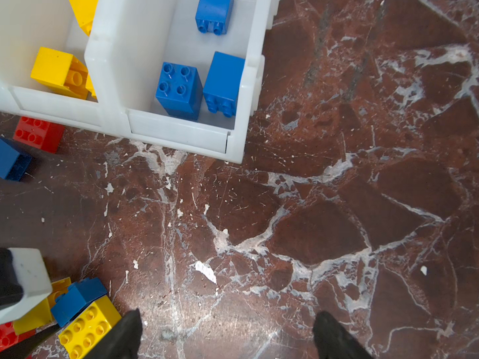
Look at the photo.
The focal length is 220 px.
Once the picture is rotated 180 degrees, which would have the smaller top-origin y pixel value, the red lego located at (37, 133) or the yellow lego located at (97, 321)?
The yellow lego
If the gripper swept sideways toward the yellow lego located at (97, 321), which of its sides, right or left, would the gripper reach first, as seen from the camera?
Right
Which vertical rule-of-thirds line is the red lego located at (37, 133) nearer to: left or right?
Left
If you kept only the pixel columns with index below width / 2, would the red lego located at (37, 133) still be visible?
Yes
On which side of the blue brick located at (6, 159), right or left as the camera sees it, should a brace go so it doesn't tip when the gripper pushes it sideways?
Left
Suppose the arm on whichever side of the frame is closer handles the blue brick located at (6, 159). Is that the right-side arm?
No
